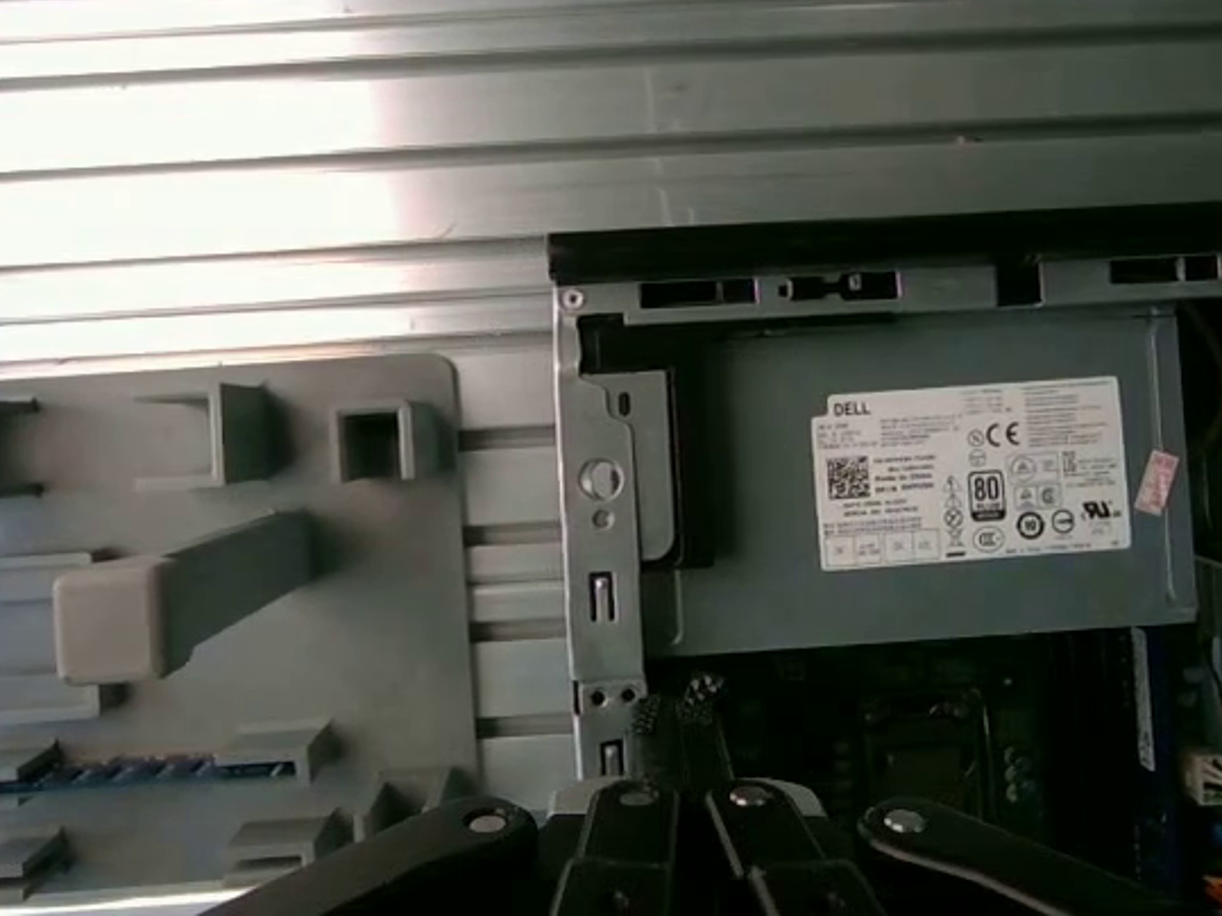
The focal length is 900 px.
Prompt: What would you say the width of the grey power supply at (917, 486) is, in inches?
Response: It measures about 3.0 inches.

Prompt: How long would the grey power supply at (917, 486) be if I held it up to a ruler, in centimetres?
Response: Probably 12.4 centimetres.

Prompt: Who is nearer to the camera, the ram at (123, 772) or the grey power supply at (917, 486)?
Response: The grey power supply is in front.

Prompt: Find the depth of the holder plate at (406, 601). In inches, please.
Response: 14.4 inches.

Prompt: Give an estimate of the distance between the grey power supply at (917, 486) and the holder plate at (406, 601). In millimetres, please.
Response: I'd say 227 millimetres.

